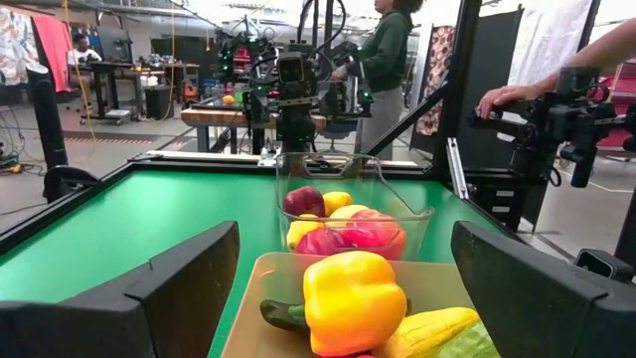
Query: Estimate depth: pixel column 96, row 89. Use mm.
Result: Roughly 4685 millimetres.
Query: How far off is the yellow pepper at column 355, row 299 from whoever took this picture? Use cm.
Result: Roughly 24 centimetres.
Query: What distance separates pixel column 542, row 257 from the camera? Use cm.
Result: Roughly 8 centimetres.
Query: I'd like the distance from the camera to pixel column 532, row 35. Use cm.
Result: Roughly 262 centimetres.
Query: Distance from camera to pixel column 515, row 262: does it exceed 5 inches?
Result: No.
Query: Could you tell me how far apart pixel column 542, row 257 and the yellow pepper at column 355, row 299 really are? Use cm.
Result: Roughly 18 centimetres.
